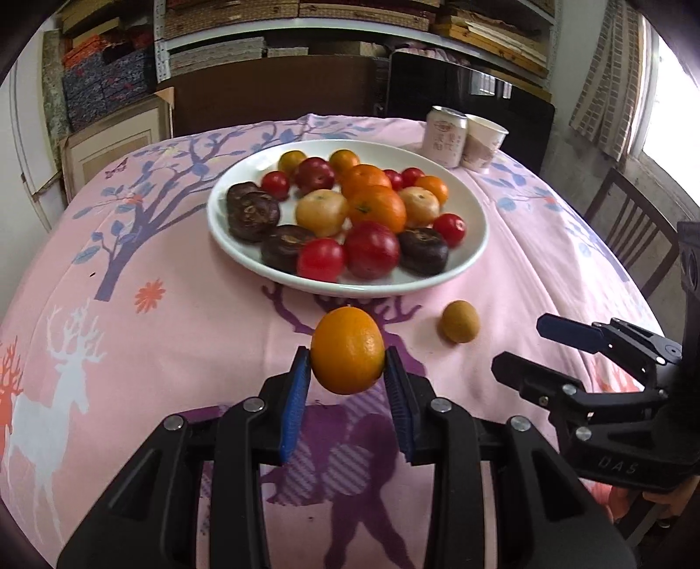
how far is it point (516, 218) to point (254, 163)
a) 0.166 metres b) 0.321 metres
b
Kindly provide the distance between point (217, 76) and point (377, 464).
a) 1.186 metres b) 2.165 metres
a
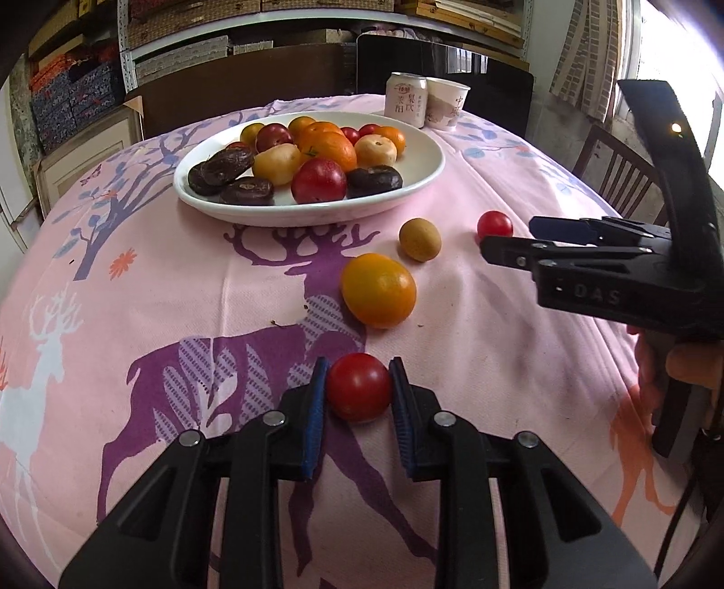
how far is it point (366, 459) to point (130, 296)
a) 0.084 metres b) 0.182 metres
b
Kindly provide the distance between point (462, 430) and point (382, 244).
a) 0.083 metres b) 0.371 metres c) 0.226 metres d) 0.137 metres
d
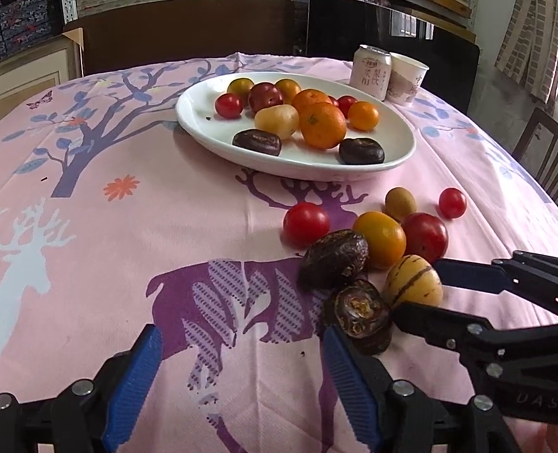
how far is it point (157, 176) to point (307, 349)
a) 0.044 metres b) 0.373 metres c) 0.090 metres d) 0.183 metres
d
Kindly provide the distance between point (87, 60) and point (50, 350).
a) 1.157 metres b) 0.729 metres
a
